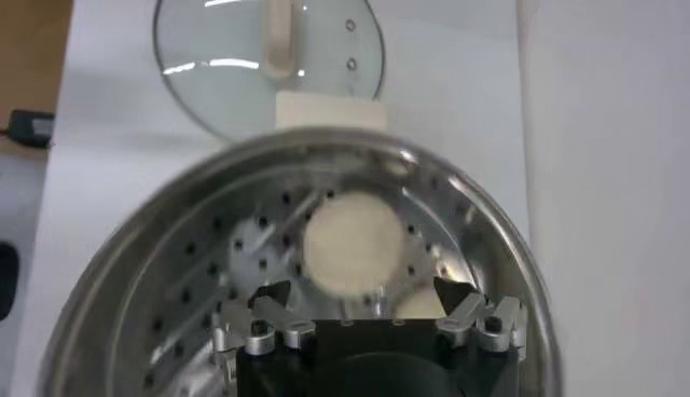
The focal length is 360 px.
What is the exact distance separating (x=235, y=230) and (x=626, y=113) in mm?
443

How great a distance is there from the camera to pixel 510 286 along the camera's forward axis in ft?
0.847

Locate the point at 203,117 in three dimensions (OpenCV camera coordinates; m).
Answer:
(-0.169, -0.103, 0.415)

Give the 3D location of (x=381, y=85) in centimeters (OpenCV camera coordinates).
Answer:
(4.5, -16.0, 47.5)

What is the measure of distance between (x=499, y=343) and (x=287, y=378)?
8.7 cm

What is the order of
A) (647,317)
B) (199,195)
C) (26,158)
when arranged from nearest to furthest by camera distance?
(199,195), (647,317), (26,158)

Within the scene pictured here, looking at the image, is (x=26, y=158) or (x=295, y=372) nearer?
(x=295, y=372)

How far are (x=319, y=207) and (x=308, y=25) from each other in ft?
0.989

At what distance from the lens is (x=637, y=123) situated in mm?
393

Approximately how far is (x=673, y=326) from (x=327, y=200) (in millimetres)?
522

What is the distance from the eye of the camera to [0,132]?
3.169 ft

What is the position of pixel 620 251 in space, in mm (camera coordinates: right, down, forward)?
(350, 60, 451)

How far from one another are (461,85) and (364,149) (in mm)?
348

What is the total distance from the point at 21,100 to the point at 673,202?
1465 mm

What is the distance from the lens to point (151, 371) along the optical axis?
9.21 inches

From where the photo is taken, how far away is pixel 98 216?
0.375m

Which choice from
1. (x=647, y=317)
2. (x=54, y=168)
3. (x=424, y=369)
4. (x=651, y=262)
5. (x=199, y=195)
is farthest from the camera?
(x=647, y=317)

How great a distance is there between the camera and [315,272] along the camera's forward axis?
9.94 inches

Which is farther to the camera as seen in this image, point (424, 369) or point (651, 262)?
point (651, 262)

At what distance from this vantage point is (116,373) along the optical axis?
0.740 feet

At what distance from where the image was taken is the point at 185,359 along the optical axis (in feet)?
0.791

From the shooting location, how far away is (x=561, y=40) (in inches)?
19.08

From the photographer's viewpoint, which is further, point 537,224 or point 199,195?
point 537,224
